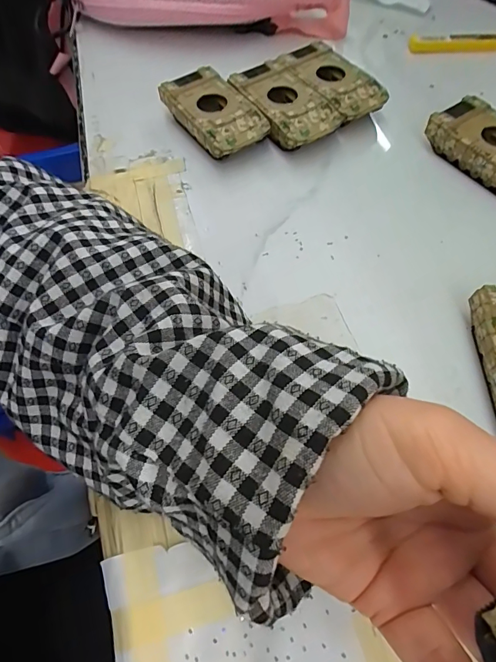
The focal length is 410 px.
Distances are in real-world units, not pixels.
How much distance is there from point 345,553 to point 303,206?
233 millimetres

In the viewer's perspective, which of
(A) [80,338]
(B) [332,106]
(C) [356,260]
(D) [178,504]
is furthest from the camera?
(B) [332,106]

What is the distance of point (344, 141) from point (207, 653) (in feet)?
1.14

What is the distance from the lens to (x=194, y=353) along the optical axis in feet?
0.43

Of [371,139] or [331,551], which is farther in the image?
[371,139]

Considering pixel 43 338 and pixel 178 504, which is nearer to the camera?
pixel 178 504

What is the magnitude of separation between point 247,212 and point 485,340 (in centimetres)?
17.4

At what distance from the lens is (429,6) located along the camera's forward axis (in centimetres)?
43.1

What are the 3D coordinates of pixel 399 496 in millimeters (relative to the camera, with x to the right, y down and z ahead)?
(40, 44, 108)

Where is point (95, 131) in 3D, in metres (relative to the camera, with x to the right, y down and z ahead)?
(-0.129, -0.168, 0.344)

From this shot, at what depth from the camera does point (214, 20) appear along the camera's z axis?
0.40 meters

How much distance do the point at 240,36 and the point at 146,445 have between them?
439 mm

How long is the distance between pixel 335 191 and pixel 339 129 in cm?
6.0

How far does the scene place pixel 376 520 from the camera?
14.2cm

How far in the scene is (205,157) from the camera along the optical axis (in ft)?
1.07

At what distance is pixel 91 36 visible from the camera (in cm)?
41.9

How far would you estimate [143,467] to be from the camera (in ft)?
0.41

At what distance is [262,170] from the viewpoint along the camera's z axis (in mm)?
315

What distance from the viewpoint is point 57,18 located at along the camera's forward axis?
47.8 cm

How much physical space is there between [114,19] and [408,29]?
0.973 ft

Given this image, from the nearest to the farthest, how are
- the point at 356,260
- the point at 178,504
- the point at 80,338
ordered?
1. the point at 178,504
2. the point at 80,338
3. the point at 356,260

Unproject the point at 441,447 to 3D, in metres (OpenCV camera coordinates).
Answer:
(0.048, 0.029, 0.102)

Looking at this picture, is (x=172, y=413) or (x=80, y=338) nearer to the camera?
(x=172, y=413)
